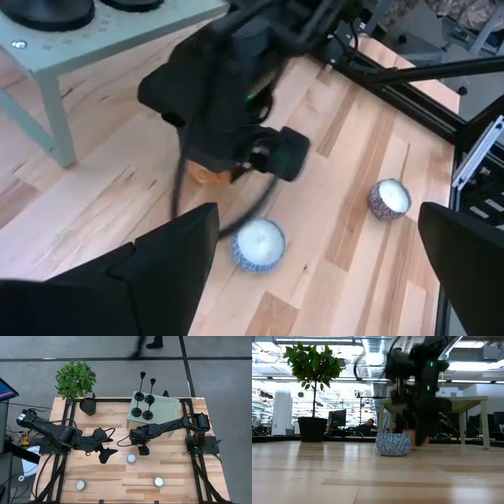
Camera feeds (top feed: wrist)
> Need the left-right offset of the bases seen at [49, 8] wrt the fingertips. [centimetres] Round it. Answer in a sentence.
The lateral move that lines the hand up with the bases seen at [49, 8] is 22 centimetres left.
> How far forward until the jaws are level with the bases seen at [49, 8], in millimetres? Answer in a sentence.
To be level with the bases seen at [49, 8], the gripper must still advance 200 millimetres.
